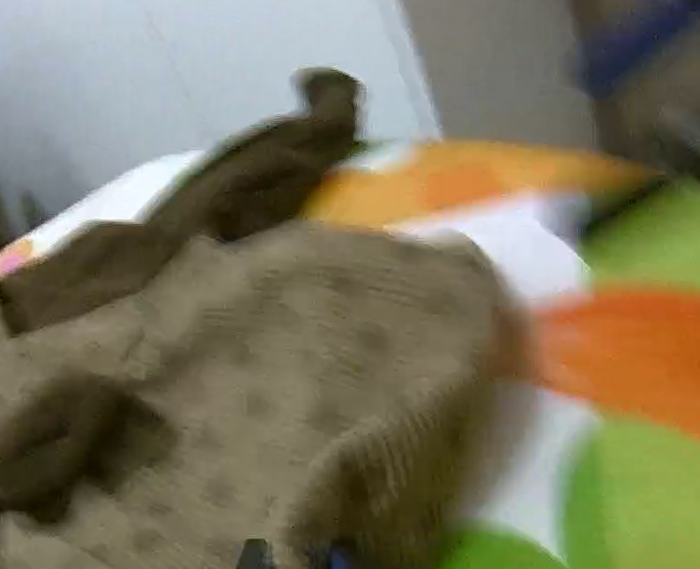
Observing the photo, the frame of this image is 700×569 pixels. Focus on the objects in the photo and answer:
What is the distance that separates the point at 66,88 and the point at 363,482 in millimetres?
1241

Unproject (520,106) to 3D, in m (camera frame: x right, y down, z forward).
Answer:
(0.250, -0.266, 0.993)

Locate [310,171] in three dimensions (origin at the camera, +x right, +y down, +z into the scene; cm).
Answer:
(-2.1, -6.2, 38.3)

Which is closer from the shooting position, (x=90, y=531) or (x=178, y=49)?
(x=90, y=531)

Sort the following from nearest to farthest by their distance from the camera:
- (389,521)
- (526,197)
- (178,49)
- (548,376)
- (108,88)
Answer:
(389,521) < (548,376) < (526,197) < (178,49) < (108,88)

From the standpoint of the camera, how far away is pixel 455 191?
31.1cm

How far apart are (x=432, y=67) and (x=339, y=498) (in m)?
0.743

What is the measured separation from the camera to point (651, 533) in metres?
0.149

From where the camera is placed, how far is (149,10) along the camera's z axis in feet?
3.134

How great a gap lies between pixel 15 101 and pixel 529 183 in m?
1.323

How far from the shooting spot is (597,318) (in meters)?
0.217

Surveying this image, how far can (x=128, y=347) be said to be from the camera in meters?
0.262

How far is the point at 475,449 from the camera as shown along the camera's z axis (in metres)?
0.186

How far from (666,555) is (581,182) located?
175 mm

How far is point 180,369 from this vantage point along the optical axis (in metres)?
0.234

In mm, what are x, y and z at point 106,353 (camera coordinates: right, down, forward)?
(-97, 26, 269)

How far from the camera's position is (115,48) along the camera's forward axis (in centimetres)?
105.2

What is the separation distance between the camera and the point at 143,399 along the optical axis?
229 mm

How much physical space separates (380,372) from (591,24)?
1146mm

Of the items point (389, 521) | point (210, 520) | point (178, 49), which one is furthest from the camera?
point (178, 49)

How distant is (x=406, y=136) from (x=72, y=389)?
27.51 inches

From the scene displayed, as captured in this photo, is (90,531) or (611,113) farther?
(611,113)
